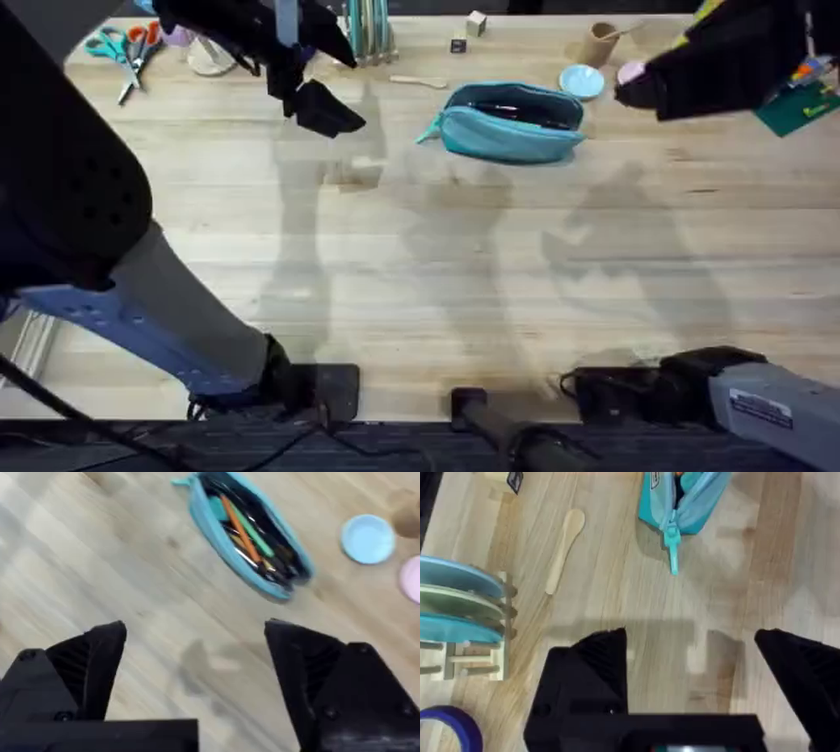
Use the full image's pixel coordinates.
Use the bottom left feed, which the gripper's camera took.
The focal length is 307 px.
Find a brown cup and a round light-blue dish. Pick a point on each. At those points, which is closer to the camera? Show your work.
Brown cup: at (418, 510), depth ~ 44.2 cm
Round light-blue dish: at (369, 540), depth ~ 49.1 cm
Compare the depths: 44.2 < 49.1
Closer: brown cup
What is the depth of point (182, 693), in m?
0.502
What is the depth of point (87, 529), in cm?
52.8
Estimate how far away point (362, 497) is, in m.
0.505
